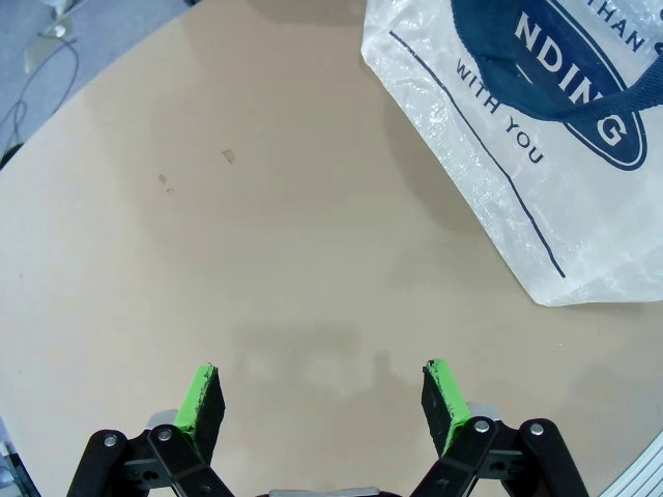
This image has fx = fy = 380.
**depth from camera for pixel (134, 241)
A rough figure will do.**
28 centimeters.

**What is the Euclidean distance between pixel (134, 241) and pixel (534, 17)? A rough figure will do.**
31 centimeters.

**Which has the larger distance to the camera, pixel (17, 407) or pixel (534, 17)?**
Pixel (17, 407).

**Depth reading at pixel (399, 413)? A rough figure will do.**
24 centimeters.

